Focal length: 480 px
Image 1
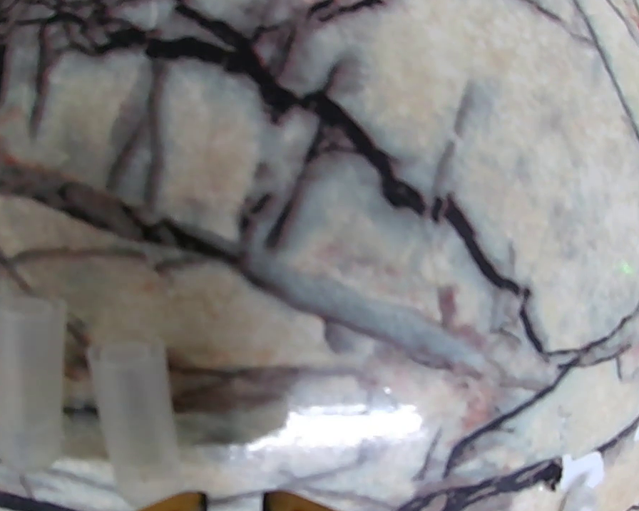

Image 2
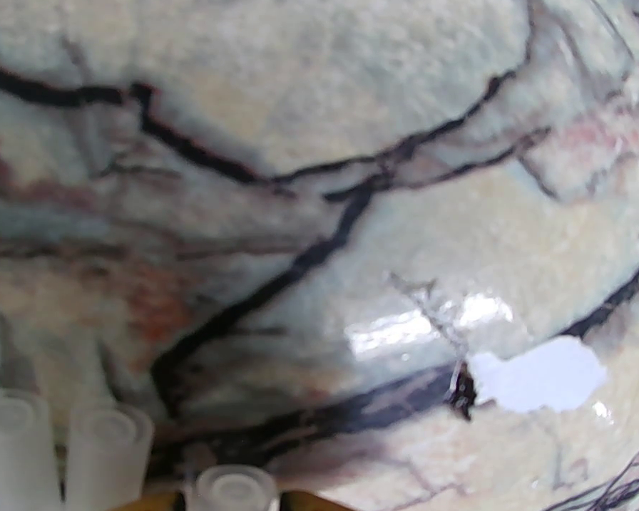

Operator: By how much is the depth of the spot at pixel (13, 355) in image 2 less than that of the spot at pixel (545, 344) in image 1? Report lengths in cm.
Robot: 5.6 centimeters.
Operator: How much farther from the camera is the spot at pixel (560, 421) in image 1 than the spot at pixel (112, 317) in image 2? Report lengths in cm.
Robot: 6.7 centimeters.
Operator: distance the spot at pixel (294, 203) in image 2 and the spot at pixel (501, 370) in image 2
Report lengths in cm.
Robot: ~6.0 centimeters.
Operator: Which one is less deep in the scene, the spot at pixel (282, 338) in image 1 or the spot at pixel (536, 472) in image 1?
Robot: The spot at pixel (282, 338) in image 1.
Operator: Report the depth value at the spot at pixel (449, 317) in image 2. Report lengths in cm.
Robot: ~8.9 centimeters.
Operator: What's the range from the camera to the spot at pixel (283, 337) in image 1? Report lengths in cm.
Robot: ~10.0 centimeters.
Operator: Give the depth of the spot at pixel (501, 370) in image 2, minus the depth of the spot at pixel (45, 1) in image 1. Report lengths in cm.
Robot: 2.7 centimeters.
